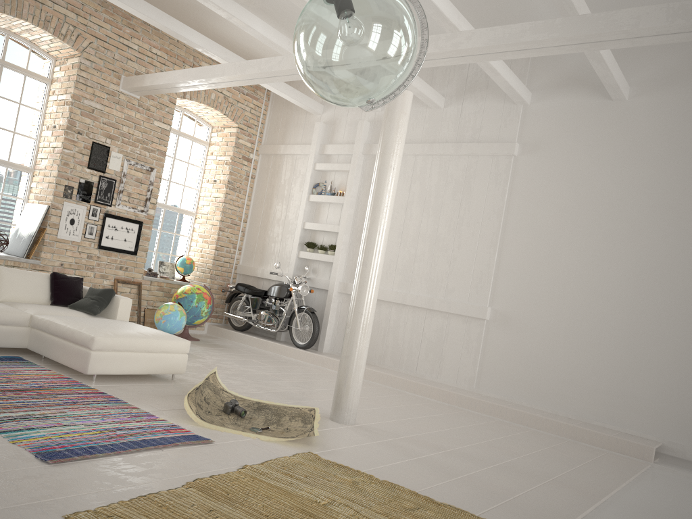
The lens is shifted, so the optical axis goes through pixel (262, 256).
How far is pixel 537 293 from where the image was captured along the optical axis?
7701mm

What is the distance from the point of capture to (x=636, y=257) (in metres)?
7.05

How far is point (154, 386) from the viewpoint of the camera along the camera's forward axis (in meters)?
5.55

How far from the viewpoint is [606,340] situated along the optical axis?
23.4 ft

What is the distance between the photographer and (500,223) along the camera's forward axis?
812 cm

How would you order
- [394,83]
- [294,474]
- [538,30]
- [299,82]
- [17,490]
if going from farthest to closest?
[299,82], [538,30], [294,474], [17,490], [394,83]

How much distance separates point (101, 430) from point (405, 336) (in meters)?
5.78

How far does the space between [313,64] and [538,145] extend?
6655 mm

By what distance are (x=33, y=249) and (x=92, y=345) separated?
11.2 ft

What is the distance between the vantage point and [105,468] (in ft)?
10.7

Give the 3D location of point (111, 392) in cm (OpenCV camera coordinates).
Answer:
(-126, 114, 501)

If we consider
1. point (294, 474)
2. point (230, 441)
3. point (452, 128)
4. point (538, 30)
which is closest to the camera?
point (294, 474)

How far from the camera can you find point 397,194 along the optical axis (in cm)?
919

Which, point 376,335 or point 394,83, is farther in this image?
point 376,335

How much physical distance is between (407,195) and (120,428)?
20.6 ft

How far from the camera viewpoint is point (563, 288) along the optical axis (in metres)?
7.51

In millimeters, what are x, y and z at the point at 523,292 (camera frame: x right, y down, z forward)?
(3380, 465, 7819)

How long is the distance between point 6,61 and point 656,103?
8254mm

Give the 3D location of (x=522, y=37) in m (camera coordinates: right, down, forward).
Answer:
(2.17, -1.83, 5.03)

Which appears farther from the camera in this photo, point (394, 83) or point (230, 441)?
point (230, 441)

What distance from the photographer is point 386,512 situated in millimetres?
3371

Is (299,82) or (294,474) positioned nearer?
(294,474)

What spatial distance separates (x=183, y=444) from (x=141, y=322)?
5810 mm
